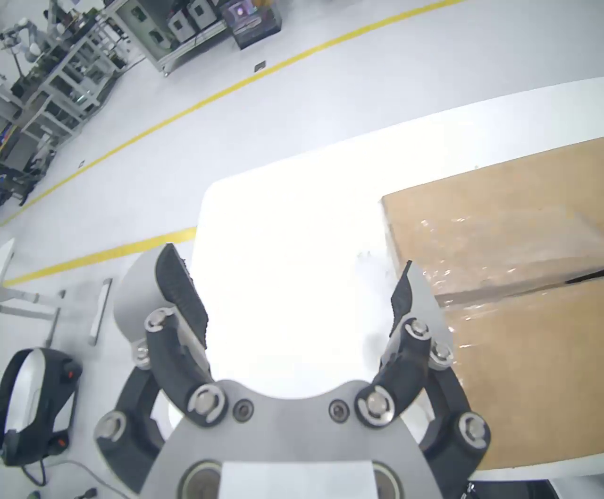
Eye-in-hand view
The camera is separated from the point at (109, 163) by 240.9 cm.
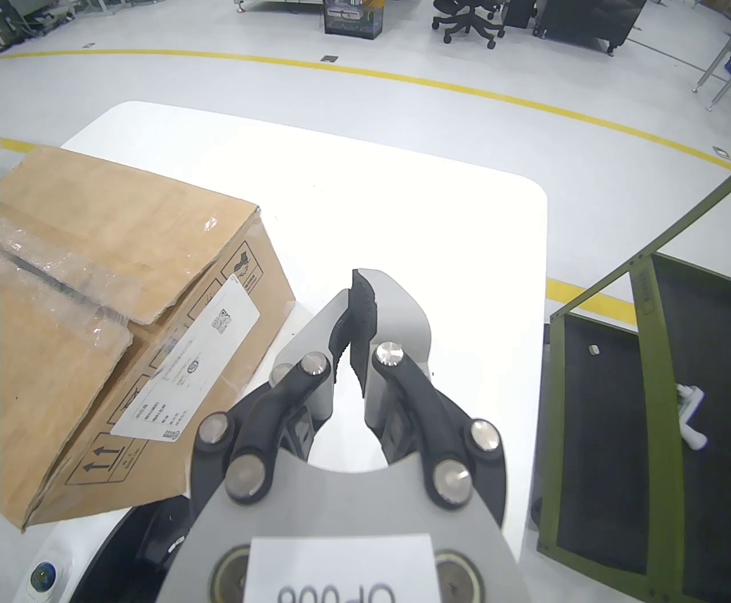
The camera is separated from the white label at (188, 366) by 20.5 cm.
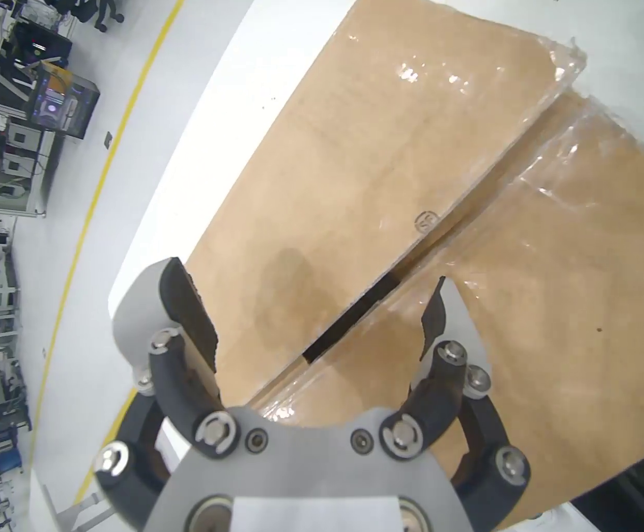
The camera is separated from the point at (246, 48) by 37.5 cm.
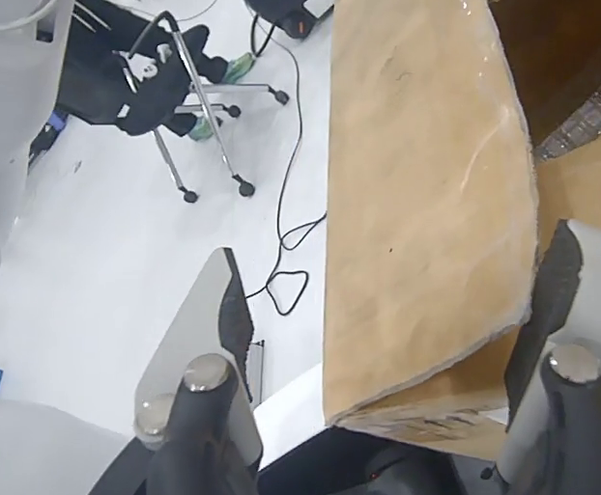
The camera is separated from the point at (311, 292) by 144.4 cm.
